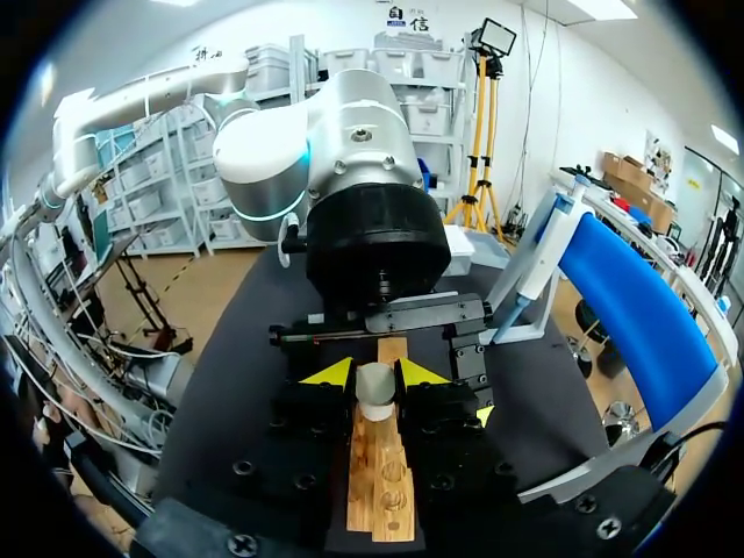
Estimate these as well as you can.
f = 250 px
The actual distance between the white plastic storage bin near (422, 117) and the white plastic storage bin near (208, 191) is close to 182.5 centimeters.
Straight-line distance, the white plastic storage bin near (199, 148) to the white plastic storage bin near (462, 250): 224.7 centimeters.
